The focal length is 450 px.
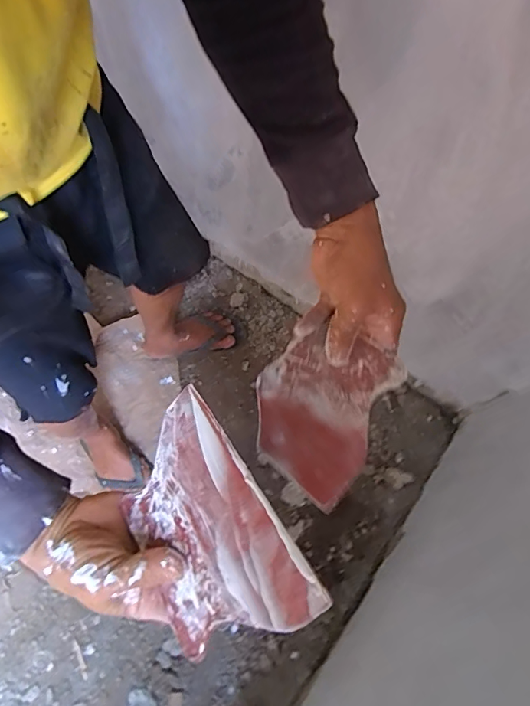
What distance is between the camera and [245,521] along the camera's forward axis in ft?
0.99

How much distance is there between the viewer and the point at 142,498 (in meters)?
0.36

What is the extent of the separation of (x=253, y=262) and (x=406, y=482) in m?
0.69

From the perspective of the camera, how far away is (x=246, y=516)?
304 mm

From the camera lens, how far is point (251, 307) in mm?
1298

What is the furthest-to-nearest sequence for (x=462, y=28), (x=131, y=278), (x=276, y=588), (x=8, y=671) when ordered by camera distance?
(x=8, y=671) → (x=131, y=278) → (x=462, y=28) → (x=276, y=588)

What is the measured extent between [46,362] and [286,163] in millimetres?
452

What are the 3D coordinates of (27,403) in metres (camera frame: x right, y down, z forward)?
(-0.337, 0.072, 0.642)

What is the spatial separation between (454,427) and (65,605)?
1.00m

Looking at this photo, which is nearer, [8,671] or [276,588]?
[276,588]

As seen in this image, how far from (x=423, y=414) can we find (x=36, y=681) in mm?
1071

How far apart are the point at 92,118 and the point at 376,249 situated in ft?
1.06

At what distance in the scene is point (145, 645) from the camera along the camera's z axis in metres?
0.98

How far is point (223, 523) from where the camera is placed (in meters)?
0.31

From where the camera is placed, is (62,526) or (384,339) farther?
(384,339)

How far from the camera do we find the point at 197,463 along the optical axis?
1.082 ft

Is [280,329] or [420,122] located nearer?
[420,122]

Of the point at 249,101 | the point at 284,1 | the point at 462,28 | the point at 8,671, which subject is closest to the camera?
the point at 284,1

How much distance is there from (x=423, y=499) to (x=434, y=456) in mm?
121

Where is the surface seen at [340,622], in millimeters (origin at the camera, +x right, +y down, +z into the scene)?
(165, 588, 989)

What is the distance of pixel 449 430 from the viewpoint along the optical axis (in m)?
1.14

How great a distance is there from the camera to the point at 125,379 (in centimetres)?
121.3

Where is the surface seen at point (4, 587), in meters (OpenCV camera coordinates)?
(-0.579, 0.521, 1.009)
